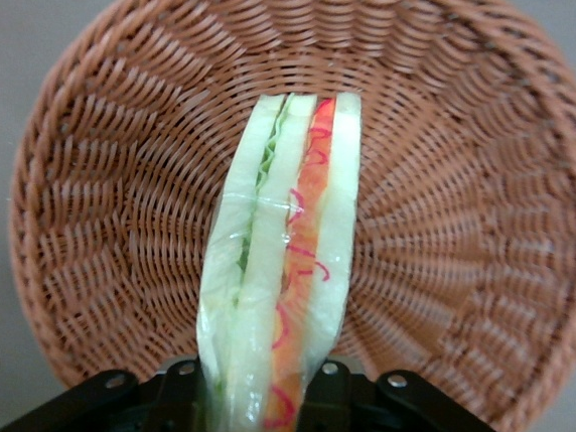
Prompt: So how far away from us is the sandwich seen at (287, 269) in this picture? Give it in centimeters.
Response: It's roughly 13.6 cm from the lens.

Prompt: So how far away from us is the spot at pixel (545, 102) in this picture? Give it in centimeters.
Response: It's roughly 16.5 cm from the lens.

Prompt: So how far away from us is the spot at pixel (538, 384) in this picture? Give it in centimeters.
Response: It's roughly 19.4 cm from the lens.

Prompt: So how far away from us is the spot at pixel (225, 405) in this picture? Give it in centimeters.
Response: It's roughly 11.8 cm from the lens.

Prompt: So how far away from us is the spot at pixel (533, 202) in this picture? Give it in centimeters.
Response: It's roughly 19.6 cm from the lens.

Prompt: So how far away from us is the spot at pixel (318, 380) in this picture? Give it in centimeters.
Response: It's roughly 11.2 cm from the lens.

